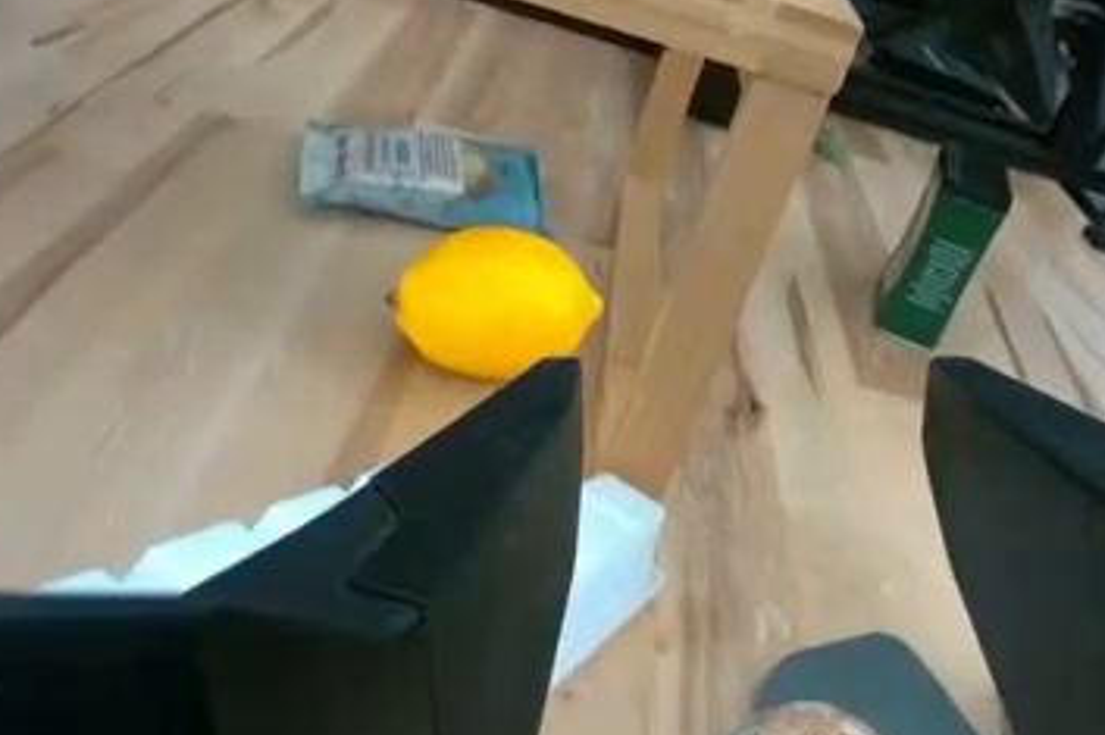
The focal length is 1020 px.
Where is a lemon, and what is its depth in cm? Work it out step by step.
Pixel: (493, 301)
Edges: (421, 354), (569, 255)
Apparent size = √((569 - 421)² + (354 - 255)²) = 178 px
Physical size ≈ 5.8 cm
Depth = focal length × physical size / apparent size = 1020 × 5.8 / 178 = 33.2 cm
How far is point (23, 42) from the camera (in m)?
0.44
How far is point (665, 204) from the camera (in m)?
0.51
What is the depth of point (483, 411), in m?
0.09
